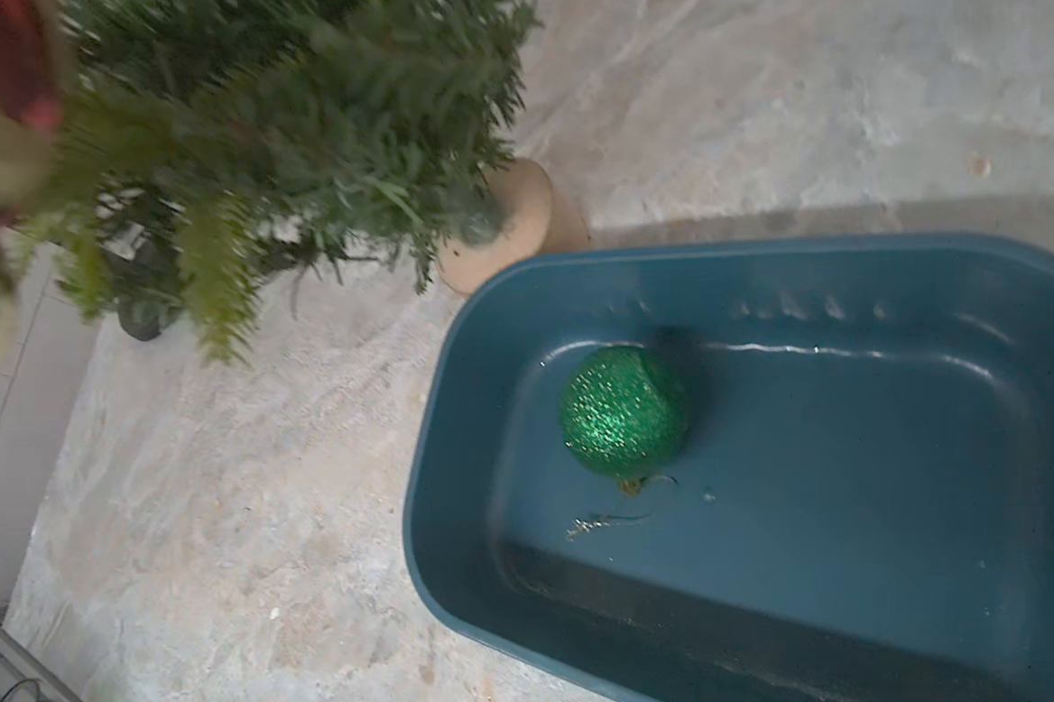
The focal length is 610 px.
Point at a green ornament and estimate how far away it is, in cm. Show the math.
Pixel: (620, 411)
Endpoints: (578, 460), (670, 368)
Size in the image = sqrt((670 - 578)^2 + (460 - 368)^2) = 130 px
Physical size: about 5.6 cm
Depth = focal length * physical size / size in the image = 610 * 5.6 / 130 = 26.3 cm
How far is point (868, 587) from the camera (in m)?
0.239
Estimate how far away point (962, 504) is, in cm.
23.0
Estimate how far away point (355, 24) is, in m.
0.147
